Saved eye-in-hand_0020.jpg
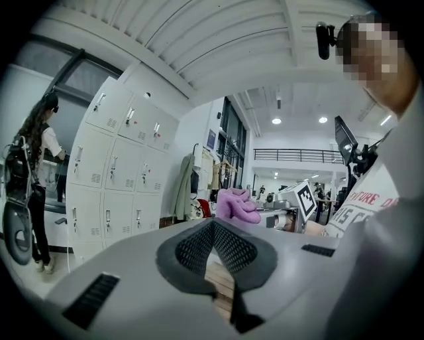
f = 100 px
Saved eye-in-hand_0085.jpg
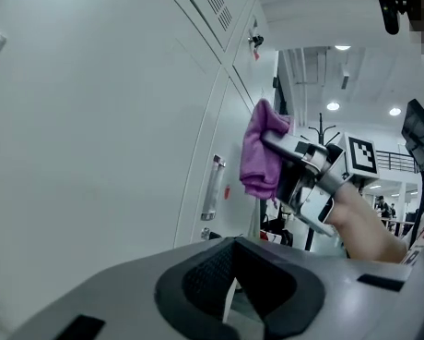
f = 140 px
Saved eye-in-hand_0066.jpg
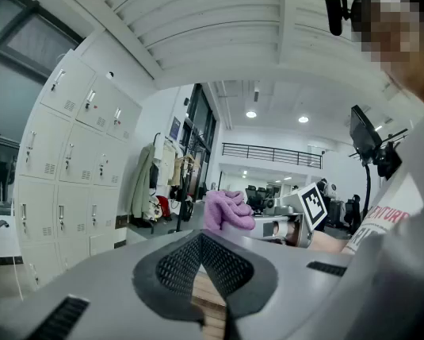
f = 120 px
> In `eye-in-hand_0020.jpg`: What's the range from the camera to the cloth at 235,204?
It's 0.13 metres away.
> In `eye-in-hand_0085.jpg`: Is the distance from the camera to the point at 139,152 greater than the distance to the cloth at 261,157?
no
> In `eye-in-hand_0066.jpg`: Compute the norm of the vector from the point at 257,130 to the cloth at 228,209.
My estimate is 7.70 metres.
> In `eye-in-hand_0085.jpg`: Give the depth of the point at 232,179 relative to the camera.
It's roughly 0.29 metres from the lens.
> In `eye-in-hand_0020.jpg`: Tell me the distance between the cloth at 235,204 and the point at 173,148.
Estimated: 1.72 metres.
